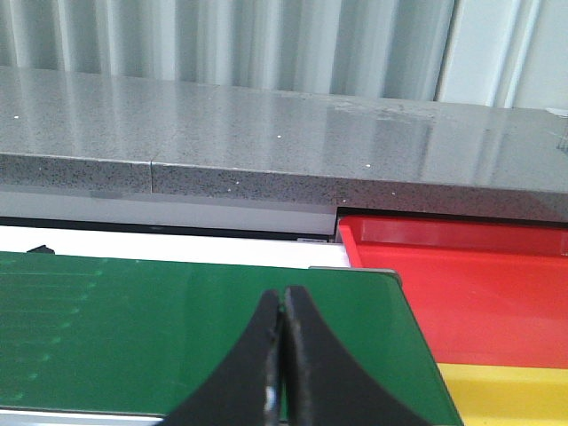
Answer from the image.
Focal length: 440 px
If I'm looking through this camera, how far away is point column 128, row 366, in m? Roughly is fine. 0.25 m
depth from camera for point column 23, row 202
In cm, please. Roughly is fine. 53 cm
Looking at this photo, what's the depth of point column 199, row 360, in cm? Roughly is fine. 26 cm
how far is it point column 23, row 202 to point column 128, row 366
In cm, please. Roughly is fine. 37 cm
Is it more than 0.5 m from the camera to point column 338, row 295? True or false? false
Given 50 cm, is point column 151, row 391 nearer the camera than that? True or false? true
